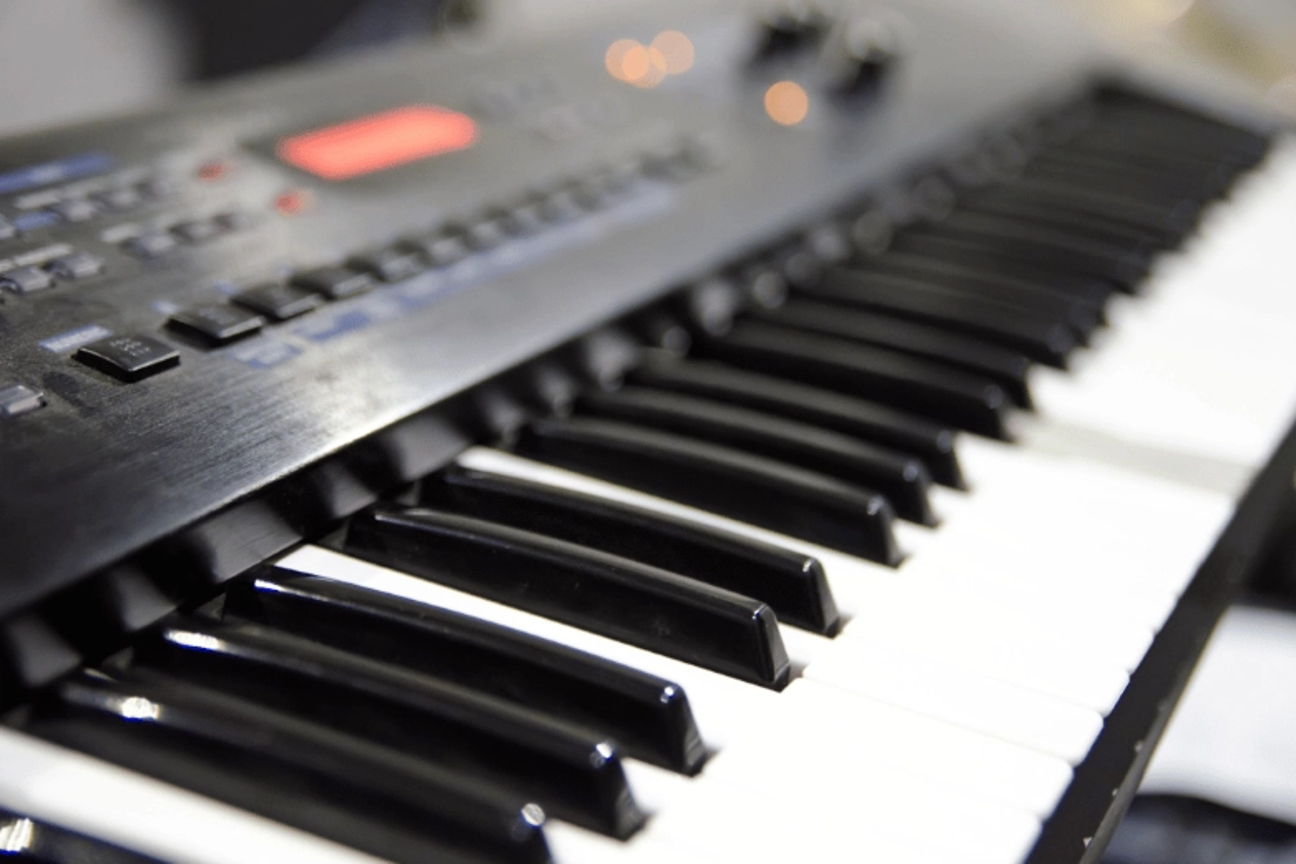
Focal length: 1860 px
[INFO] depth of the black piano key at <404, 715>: 28.3 centimetres
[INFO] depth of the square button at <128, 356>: 32.3 centimetres
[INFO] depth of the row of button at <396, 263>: 38.4 centimetres
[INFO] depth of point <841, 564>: 35.3 centimetres
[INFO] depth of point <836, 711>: 30.6 centimetres
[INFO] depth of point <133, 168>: 40.0 centimetres
